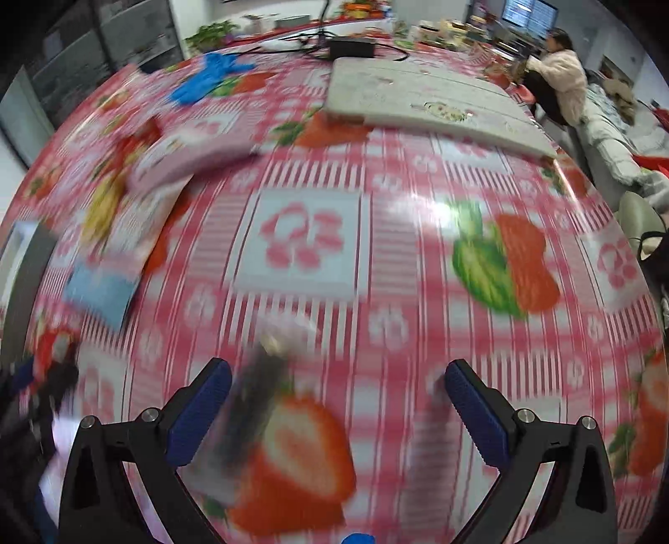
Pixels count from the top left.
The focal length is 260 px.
Q1. What is the direct line distance between the blurred dark snack bar at pixel <255, 402> and the point at <297, 492>? Answer in a sentence.
A1. The distance is about 5 cm.

Q2. Depth reading at the blurred dark snack bar at pixel <255, 402>? Tell me briefly.
A2. Looks like 10 cm.

Q3. How much depth separates the point at <297, 492> from the point at <117, 324>? Tell me briefly.
A3. Around 2 cm, I think.

Q4. Not the pixel distance, the real one: how far is the point at <446, 224> from the point at <330, 366>? Tell me briefly.
A4. 10 cm or so.

Q5. The point at <453, 421> is how far from the camera? Answer in a sentence.
A5. The depth is 10 cm.

